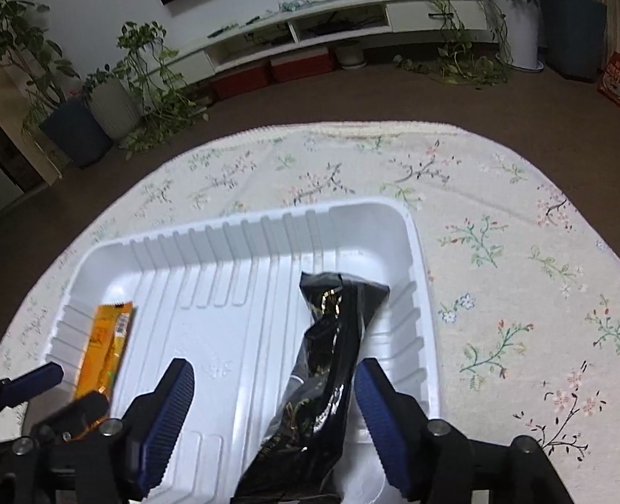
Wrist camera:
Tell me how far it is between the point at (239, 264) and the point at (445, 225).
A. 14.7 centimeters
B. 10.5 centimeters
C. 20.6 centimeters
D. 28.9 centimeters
A
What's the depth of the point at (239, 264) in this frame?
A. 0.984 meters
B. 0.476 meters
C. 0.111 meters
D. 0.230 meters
D
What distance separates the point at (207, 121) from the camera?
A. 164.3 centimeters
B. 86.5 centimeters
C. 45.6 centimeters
A
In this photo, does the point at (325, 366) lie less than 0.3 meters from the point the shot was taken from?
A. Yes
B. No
A
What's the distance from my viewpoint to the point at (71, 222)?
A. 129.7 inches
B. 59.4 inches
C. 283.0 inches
B
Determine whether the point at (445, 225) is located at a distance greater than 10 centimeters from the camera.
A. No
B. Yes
B
